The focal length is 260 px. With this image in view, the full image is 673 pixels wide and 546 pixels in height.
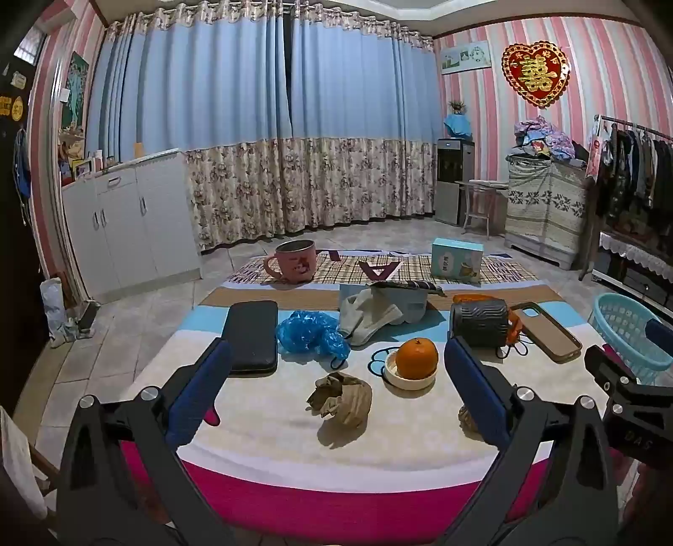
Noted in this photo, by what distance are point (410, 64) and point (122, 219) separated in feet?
10.97

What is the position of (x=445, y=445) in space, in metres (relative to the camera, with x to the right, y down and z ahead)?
(0.098, 0.161, 0.179)

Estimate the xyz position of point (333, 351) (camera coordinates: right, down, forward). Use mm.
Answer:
(-3, 97, 289)

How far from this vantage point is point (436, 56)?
2438 millimetres

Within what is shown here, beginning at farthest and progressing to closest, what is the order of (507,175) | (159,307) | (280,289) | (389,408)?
(507,175)
(159,307)
(280,289)
(389,408)

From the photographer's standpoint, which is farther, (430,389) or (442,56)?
(442,56)

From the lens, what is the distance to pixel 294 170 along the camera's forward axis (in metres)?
2.30

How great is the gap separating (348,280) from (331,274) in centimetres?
4.3

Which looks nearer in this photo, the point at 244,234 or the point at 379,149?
the point at 244,234

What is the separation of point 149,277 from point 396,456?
190.1cm

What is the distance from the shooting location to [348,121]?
2.38 m

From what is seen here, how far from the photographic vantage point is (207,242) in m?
2.15

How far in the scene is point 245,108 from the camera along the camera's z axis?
1901 mm

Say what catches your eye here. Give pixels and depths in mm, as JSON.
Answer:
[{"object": "low table", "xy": [260, 425], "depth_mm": 214}, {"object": "black case", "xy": [250, 336], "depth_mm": 330}, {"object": "orange", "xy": [416, 357], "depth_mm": 249}, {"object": "small white dish", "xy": [410, 384], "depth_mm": 244}, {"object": "crumpled blue plastic bag", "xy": [312, 334], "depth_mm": 307}, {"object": "pink mug", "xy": [295, 261], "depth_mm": 484}]

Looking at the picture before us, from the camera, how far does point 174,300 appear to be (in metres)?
1.40

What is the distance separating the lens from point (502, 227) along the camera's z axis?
7.776ft

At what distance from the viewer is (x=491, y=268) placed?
541 millimetres

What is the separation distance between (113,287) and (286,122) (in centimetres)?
201.3
